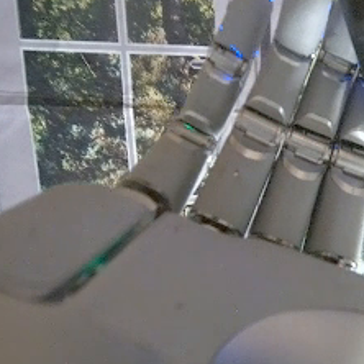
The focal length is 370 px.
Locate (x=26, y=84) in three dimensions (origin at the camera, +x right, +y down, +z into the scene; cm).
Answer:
(-17.8, -11.6, 55.9)

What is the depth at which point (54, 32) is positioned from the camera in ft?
1.76

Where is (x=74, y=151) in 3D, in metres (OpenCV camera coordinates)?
(-0.129, -0.040, 0.575)

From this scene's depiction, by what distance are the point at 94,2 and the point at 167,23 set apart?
0.286ft

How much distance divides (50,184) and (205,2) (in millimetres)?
305

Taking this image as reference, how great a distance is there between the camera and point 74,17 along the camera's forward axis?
0.53 meters

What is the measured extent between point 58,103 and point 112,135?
7.1 cm

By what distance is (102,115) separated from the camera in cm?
55.5

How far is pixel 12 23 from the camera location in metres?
0.54

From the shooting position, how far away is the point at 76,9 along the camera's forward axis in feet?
1.73

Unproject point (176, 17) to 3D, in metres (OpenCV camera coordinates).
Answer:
(-0.005, -0.201, 0.510)

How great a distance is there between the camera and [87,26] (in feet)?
1.74

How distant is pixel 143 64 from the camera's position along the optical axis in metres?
0.53

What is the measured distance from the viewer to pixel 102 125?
560mm

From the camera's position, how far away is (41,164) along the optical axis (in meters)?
0.59
